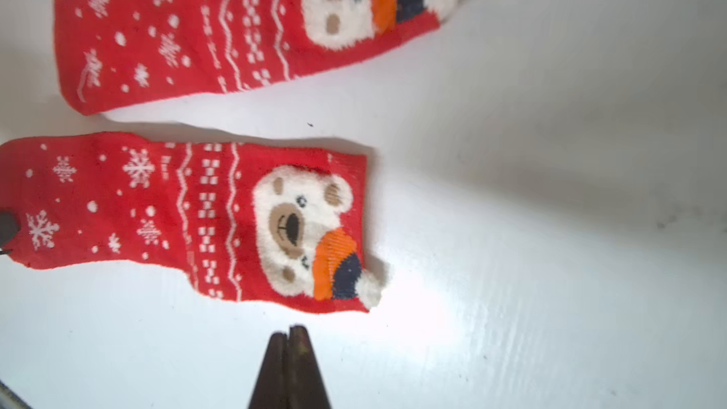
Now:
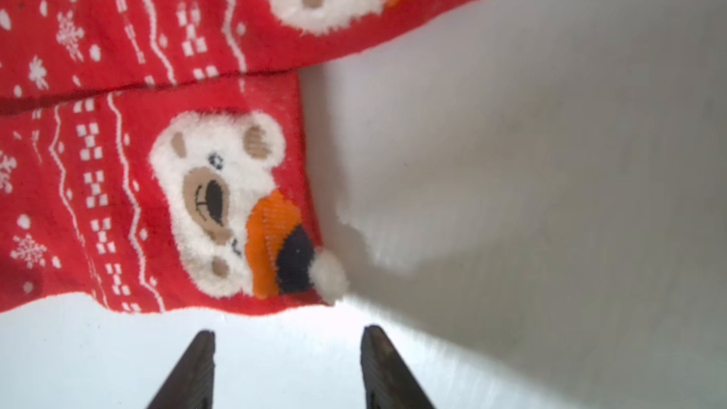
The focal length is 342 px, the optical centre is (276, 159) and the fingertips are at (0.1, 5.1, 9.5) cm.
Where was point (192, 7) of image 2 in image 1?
[255, 32]
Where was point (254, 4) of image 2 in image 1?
[295, 30]
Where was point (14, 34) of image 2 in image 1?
[126, 49]
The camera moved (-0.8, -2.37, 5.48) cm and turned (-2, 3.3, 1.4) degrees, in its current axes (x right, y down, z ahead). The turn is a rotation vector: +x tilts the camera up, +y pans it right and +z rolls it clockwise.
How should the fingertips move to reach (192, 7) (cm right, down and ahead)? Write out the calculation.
Same point in image 1: (255, 32)
Lens distortion: small, but non-square pixels can throw off triangulation
Estimated depth ≈ 10.2 cm
Right of the camera ≈ -2.5 cm
Down from the camera ≈ -4.2 cm
From the fingertips = (right, down, depth) − fingertips = (-2.5, -4.2, 10.2) − (0.1, 5.1, 9.5) = (-2.6, -9.3, 0.7) cm
If I closed now, would that point be between the fingertips? no
